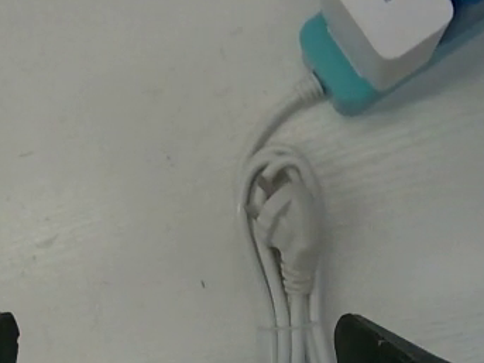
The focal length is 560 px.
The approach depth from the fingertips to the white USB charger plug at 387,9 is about 12.9 centimetres.
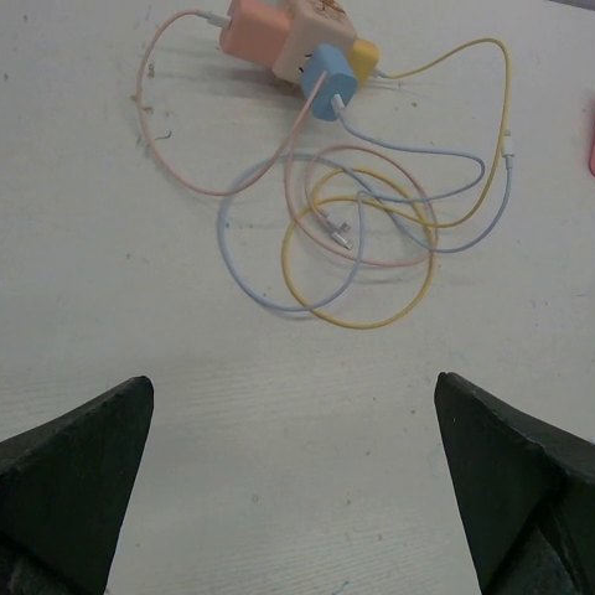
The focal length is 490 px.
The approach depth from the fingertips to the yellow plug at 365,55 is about 37.3 centimetres.
